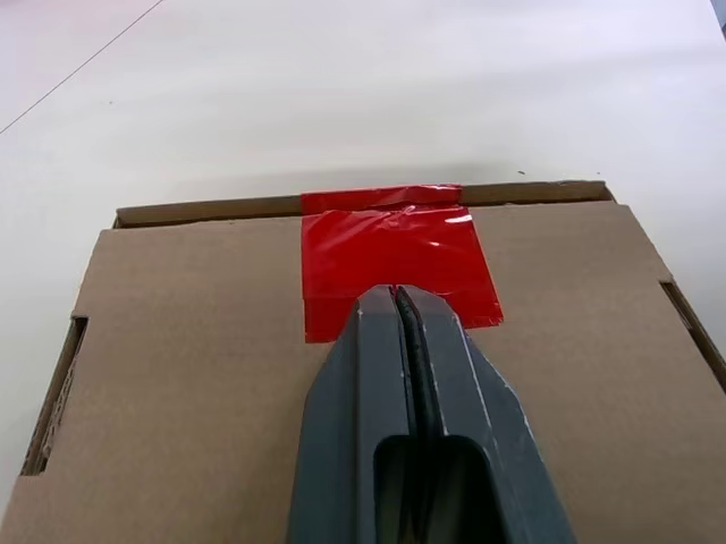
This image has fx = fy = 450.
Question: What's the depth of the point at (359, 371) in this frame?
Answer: 6.4 centimetres

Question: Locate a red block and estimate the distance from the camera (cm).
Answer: I don't see the red block anywhere in the frame.

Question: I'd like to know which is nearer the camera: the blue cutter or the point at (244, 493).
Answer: There isn't a blue cutter in this view.

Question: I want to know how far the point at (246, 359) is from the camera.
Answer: 9.8 centimetres

